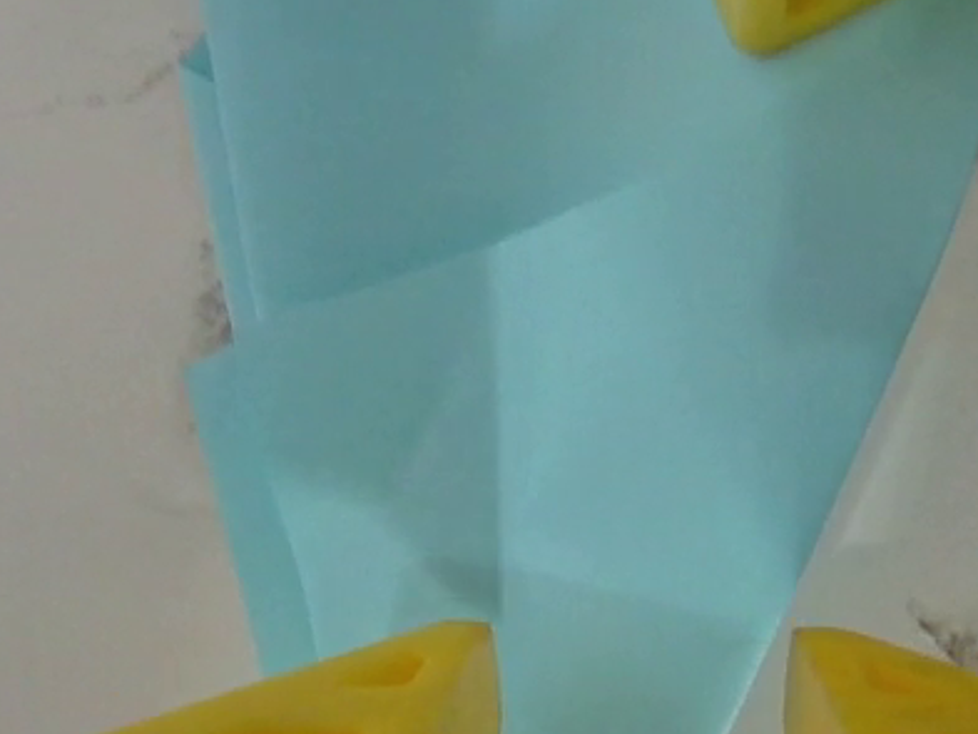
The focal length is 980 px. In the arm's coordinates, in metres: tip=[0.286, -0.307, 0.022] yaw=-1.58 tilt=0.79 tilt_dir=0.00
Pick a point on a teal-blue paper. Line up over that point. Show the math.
Teal-blue paper: at (578, 267)
Going straight down, the gripper lands at: (644, 674)
Gap right in the picture ~ -0.008 m
Gap up in the picture ~ 0.046 m
Picture right, in the arm's axes = (cos(yaw), sin(yaw)) = (cos(-1.58), sin(-1.58)) = (-0.009, -1.000)
Picture up, in the arm's axes = (-sin(yaw), cos(yaw)) = (1.000, -0.009)
Move = gap right * picture right + gap up * picture up = -0.008 * (-0.009, -1.000) + 0.046 * (1.000, -0.009) = (0.046, 0.008) m
New position = tip + move = (0.286, -0.307) + (0.046, 0.008) = (0.332, -0.299) m
Distance to move = sqrt(0.046**2 + 0.008**2) = 0.047 m
Lined up before moving (within 0.02 m)? 0.047 >= 0.02, so no
